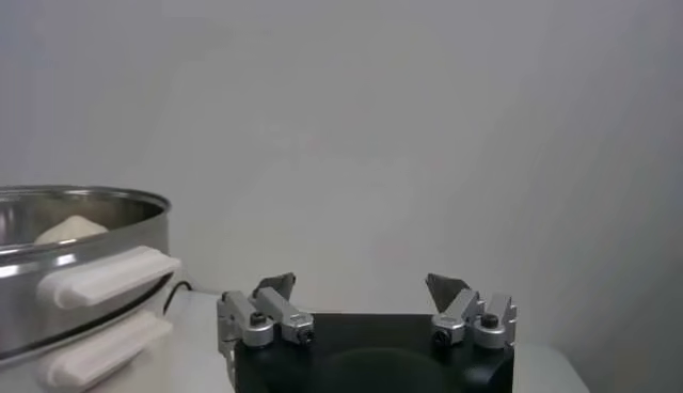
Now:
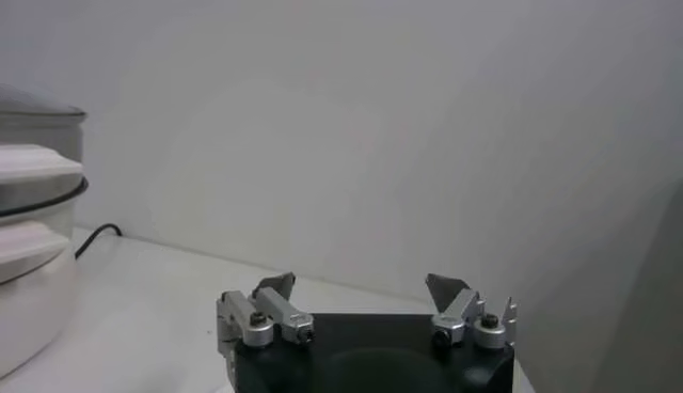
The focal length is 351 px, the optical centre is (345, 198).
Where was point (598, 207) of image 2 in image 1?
[664, 232]
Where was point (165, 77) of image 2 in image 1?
[220, 143]
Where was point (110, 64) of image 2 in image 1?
[171, 137]
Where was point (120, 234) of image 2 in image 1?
[190, 289]
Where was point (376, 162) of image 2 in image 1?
[425, 205]
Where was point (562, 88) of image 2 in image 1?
[609, 116]
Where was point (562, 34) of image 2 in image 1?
[603, 64]
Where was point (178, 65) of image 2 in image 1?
[231, 131]
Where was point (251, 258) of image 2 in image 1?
[312, 304]
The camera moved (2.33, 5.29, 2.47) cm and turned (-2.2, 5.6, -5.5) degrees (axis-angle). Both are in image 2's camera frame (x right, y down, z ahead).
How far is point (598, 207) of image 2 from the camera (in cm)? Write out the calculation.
Match in image 1: (664, 232)
Lens distortion: small
Without the rotation = (664, 232) rotated by (2.2, -5.6, 5.5) degrees = (602, 243)
Disparity in y = 243 - 207 = 36 px
Pixels from centre = 243 - 198 = 45 px
Depth = (focal length × move down - pixels from centre × move ahead) / disparity = (351 × 5.29 - 45 × 2.47) / 36 = (1856.79 - 111.15) / 36 = 1745.64 / 36 = 48.5 cm
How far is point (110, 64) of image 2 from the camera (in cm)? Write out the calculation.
Match in image 1: (171, 137)
Lens distortion: small
Without the rotation = (171, 137) rotated by (2.2, -5.6, 5.5) degrees = (132, 100)
Disparity in y = 100 - 64 = 36 px
Pixels from centre = 100 - 198 = -98 px
Depth = (focal length × move down - pixels from centre × move ahead) / disparity = (351 × 5.29 - (-98) × 2.47) / 36 = (1856.79 - (-242.06)) / 36 = 2098.85 / 36 = 58.3 cm
